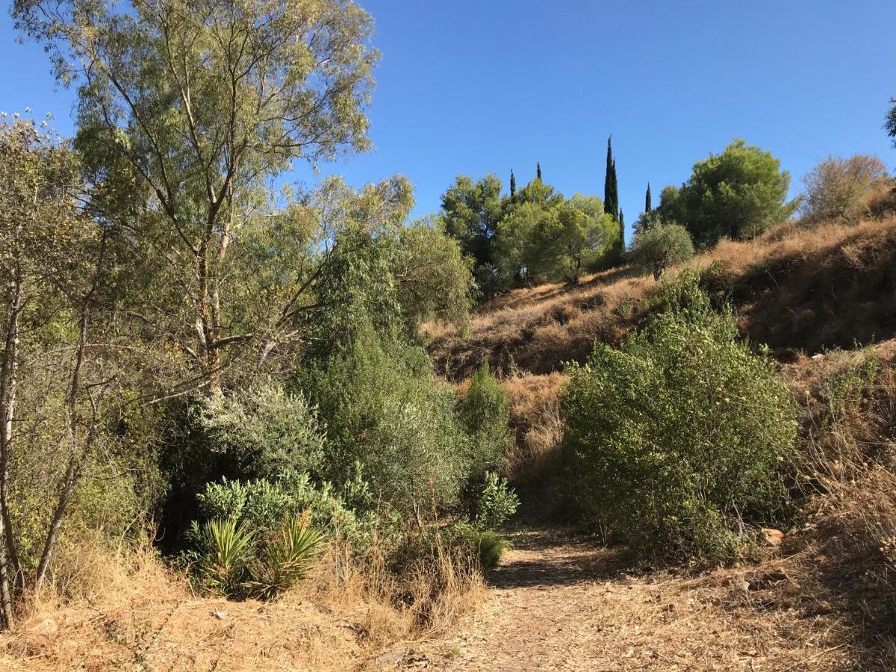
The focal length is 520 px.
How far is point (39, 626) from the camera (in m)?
4.805
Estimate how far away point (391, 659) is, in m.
4.555
